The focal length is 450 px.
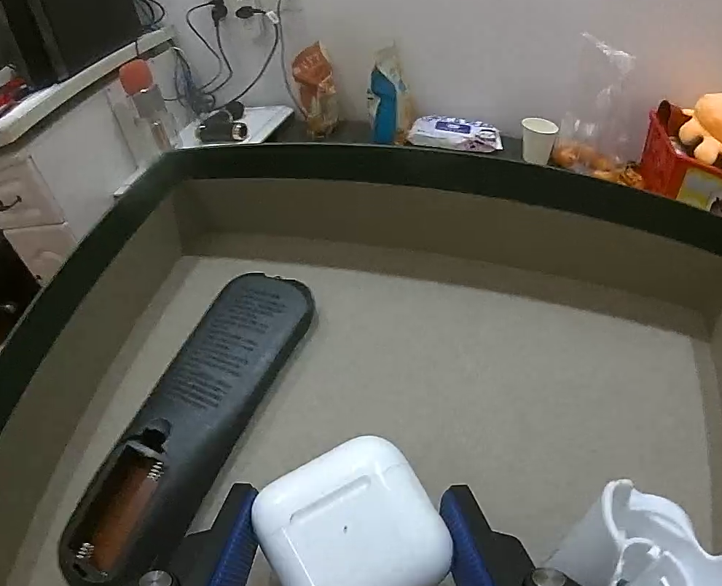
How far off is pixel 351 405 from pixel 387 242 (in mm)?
81

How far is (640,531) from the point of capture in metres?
0.086

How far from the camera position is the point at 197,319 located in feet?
0.652

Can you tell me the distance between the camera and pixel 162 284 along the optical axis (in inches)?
8.58

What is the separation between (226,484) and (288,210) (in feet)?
0.422

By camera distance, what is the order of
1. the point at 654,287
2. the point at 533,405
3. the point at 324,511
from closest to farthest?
the point at 324,511 → the point at 533,405 → the point at 654,287

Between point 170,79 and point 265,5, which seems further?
point 170,79

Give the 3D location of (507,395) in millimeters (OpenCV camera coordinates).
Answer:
(55, 37, 158)

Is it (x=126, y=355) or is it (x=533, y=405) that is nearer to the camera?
(x=533, y=405)

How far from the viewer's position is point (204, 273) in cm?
22.1

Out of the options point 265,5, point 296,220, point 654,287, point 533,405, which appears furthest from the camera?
point 265,5

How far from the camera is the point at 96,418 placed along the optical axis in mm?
165

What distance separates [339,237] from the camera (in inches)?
8.41

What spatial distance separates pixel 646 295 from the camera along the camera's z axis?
0.584 ft

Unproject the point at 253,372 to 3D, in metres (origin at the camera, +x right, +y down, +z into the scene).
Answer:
(-0.040, 0.029, 0.162)

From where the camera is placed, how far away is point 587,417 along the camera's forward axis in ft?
0.487

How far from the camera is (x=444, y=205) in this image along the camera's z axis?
191 mm

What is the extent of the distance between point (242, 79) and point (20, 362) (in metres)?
1.096

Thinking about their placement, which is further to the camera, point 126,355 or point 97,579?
point 126,355

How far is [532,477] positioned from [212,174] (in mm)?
196

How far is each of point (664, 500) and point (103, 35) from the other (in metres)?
1.193

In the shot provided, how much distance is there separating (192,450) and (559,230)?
16.9 centimetres

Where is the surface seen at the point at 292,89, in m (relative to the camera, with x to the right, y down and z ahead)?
(-0.164, -0.521, 1.044)
